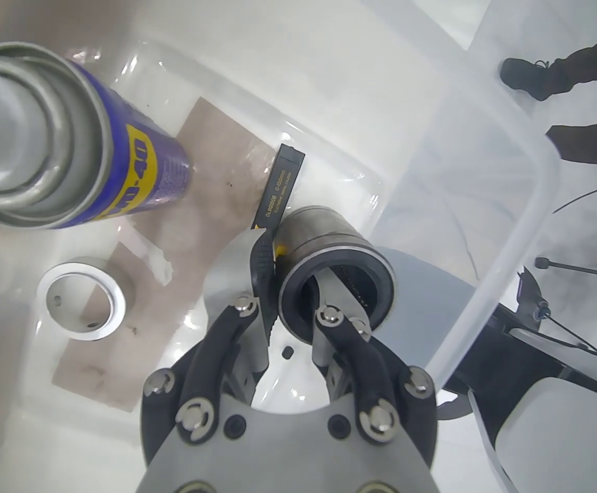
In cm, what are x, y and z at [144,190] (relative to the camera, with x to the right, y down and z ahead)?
(-5.3, -1.9, 8.3)

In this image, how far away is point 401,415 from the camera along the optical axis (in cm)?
6.6

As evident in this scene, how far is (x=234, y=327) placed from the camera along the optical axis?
0.281ft

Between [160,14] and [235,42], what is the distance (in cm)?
4.2

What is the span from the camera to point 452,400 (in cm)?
75.6

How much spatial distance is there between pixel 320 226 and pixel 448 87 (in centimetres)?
14.4

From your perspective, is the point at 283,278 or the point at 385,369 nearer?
the point at 385,369

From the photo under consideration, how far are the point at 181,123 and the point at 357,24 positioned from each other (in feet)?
0.407

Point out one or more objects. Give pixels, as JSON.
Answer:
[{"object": "clear bin", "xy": [520, 216]}]

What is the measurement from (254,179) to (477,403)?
746 millimetres

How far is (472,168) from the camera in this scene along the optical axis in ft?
0.625

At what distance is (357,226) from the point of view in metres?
0.180

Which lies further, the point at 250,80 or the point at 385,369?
the point at 250,80

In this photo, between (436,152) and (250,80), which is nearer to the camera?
(250,80)

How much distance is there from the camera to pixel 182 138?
14.1cm

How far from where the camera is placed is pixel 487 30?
90.0cm

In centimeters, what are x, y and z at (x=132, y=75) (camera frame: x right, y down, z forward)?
(-9.1, -9.5, 12.8)

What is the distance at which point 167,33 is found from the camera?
12.8 cm
